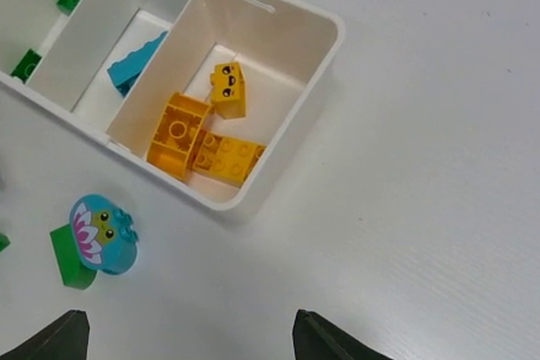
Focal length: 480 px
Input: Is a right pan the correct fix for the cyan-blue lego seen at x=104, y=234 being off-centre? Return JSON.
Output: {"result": "no"}
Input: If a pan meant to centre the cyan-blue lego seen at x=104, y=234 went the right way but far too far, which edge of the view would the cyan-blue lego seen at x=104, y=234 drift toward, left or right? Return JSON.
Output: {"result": "right"}
